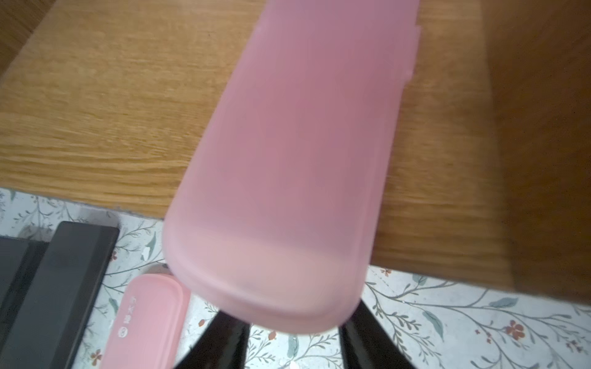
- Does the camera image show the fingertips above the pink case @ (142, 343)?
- yes
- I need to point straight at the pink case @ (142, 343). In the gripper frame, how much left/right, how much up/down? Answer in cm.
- 17.4cm left / 17.3cm down
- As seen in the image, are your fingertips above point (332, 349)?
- yes
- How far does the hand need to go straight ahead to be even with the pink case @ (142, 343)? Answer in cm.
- 7.1cm
